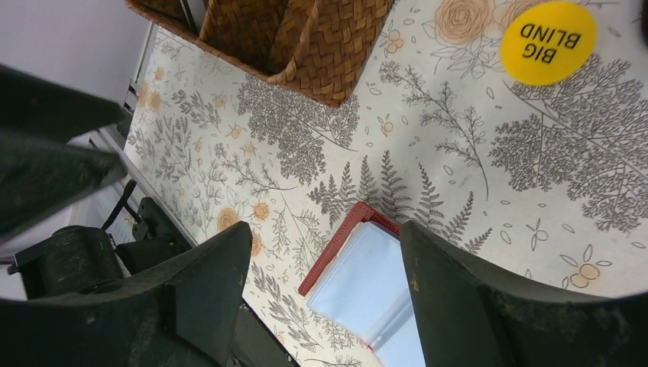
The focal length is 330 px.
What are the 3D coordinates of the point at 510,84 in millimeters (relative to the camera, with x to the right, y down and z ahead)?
(122, -68, 218)

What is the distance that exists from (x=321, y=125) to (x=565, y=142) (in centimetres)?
18.5

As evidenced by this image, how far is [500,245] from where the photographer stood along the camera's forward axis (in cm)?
22.4

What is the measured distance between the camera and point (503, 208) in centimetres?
22.2

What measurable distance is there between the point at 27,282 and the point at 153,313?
1.122 ft

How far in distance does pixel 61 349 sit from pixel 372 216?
0.707ft

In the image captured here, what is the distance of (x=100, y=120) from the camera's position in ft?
0.735

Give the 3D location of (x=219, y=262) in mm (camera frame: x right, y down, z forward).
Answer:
(-35, 24, 106)

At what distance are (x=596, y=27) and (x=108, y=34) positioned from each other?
1.960ft

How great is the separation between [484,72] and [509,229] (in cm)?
10.9

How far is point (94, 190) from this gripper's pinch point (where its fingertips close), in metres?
0.111

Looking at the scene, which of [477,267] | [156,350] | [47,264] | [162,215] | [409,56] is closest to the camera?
[156,350]

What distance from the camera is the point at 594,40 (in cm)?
19.0

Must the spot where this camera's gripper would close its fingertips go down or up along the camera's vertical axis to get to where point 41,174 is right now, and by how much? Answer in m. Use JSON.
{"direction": "up", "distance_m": 0.024}

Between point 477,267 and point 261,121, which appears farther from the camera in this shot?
point 261,121

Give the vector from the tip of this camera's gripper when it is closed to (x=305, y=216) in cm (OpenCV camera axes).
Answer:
(-2.0, 1.0, 16.7)

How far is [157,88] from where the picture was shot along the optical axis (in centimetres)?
45.1

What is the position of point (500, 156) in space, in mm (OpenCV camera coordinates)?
(117, -21, 222)

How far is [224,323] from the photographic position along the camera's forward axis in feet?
0.366

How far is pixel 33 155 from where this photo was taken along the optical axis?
0.450 feet

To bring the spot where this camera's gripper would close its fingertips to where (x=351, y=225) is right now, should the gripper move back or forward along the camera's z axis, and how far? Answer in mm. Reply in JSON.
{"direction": "forward", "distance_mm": 113}

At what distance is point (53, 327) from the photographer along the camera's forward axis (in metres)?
0.046

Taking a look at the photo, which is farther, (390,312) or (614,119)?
(390,312)

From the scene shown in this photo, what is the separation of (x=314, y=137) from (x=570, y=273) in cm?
21.8

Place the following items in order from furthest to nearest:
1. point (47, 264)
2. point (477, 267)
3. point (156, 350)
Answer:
point (47, 264) → point (477, 267) → point (156, 350)

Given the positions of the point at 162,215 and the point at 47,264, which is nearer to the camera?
the point at 47,264

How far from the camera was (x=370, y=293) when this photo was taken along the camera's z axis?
0.258 meters
